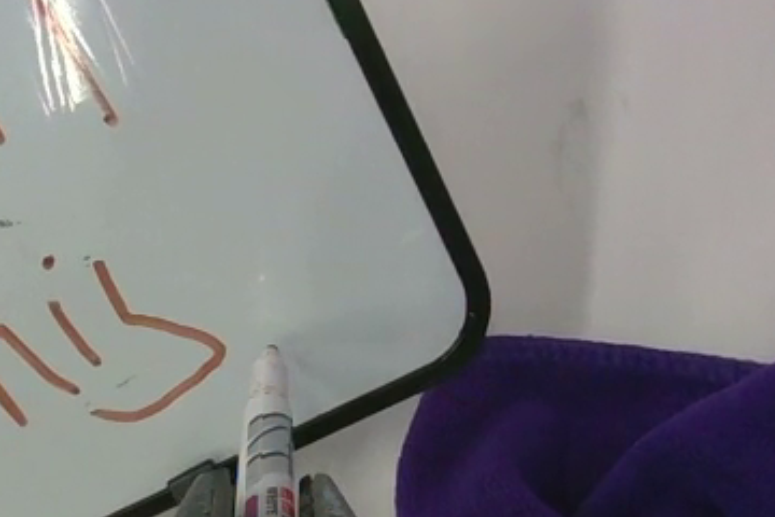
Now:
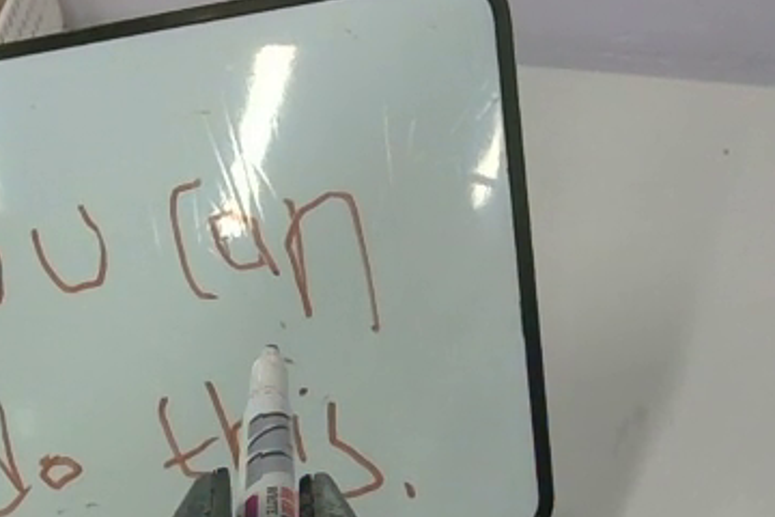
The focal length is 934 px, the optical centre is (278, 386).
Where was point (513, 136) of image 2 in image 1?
out of view
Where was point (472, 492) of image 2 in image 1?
[370, 319]
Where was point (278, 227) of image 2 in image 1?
out of view
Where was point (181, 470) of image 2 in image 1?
out of view
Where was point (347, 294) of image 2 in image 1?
[43, 84]
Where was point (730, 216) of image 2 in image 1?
out of view
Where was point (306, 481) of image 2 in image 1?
on the gripper
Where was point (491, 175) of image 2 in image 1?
out of view
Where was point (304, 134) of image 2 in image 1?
out of view
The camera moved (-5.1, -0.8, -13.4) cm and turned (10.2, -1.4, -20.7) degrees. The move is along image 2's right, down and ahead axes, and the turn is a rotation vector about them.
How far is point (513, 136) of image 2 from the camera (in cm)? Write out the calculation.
In image 1: out of view, so can't triangulate
Estimated depth ≈ 32.1 cm
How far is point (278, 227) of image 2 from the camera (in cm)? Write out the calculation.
In image 1: out of view, so can't triangulate
Estimated depth ≈ 34.1 cm
